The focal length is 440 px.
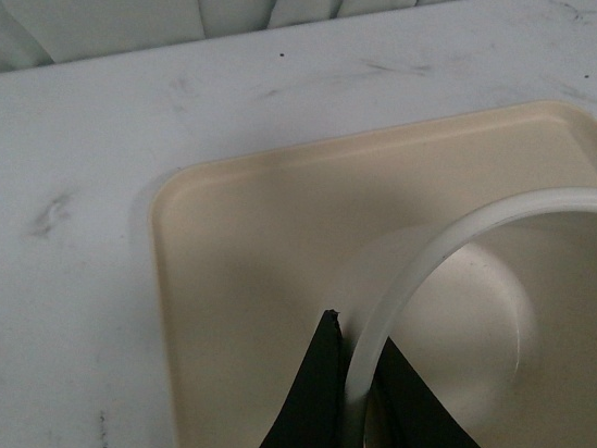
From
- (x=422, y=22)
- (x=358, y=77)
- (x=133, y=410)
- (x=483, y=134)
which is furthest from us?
(x=422, y=22)

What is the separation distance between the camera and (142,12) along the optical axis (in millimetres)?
282

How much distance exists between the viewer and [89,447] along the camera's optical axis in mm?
200

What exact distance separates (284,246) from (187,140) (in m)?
0.100

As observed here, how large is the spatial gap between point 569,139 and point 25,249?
35.1 centimetres

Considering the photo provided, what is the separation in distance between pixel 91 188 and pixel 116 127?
0.049m

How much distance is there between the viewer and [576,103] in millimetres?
312

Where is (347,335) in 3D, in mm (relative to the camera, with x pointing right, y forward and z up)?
(10, 88, -23)

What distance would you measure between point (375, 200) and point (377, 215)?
0.42 inches

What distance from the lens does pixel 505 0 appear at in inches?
14.43

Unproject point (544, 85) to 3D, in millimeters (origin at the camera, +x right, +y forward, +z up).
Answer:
(183, 320, 103)

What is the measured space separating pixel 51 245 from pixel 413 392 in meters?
0.237

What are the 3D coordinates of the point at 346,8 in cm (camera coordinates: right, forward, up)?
(3.8, 34.1, 17.0)

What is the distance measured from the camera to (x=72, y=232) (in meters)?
0.251

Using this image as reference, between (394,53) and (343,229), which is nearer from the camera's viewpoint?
(343,229)

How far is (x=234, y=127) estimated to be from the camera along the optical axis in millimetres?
291

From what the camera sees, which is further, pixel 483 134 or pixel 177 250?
pixel 483 134

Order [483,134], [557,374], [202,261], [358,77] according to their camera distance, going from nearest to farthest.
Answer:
1. [557,374]
2. [202,261]
3. [483,134]
4. [358,77]

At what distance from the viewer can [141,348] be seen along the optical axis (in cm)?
22.1

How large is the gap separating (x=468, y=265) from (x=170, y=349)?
15.1 centimetres

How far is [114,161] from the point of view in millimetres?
275

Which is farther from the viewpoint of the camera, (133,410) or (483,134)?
(483,134)

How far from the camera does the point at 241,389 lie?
212mm
